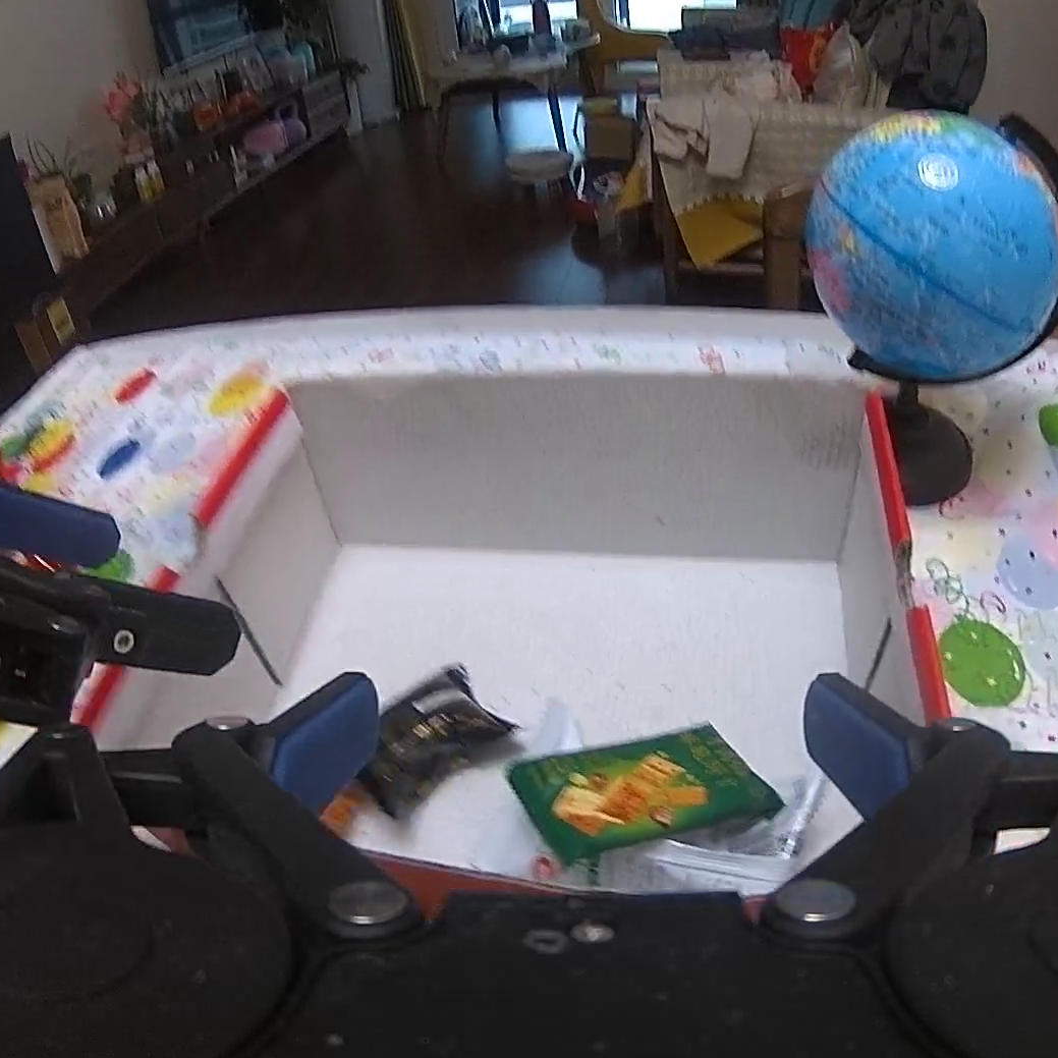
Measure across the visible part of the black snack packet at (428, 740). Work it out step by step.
True size ~ 3.8 cm
Edges: (395, 699), (452, 771)
Size in the image = sqrt((452 - 395)**2 + (771 - 699)**2) = 92 px
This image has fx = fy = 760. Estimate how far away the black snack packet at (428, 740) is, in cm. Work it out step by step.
Depth = focal length * true size / size in the image = 760 * 3.8 / 92 = 31.4 cm
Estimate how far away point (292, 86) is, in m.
3.388
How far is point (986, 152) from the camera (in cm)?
28.6
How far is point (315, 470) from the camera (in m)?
0.374
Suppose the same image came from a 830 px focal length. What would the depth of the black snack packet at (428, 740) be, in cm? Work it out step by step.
Depth = focal length * true size / size in the image = 830 * 3.8 / 92 = 34.3 cm
